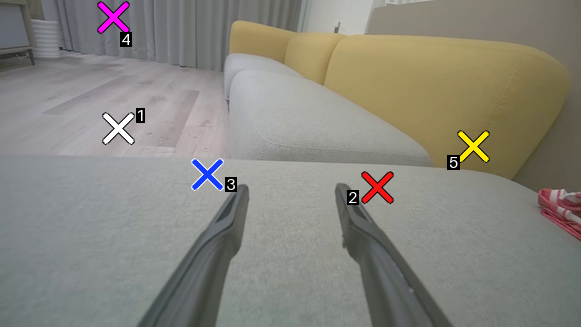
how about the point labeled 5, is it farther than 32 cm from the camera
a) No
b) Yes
b)
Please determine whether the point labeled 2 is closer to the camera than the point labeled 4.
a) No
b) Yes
b)
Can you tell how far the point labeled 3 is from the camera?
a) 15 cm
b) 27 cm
b)
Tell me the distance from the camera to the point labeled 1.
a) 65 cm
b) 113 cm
b)
